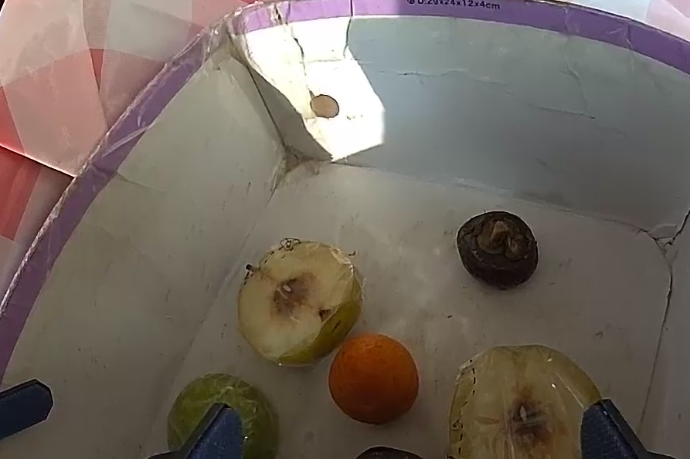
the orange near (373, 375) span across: 4 centimetres
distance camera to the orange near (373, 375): 19 centimetres
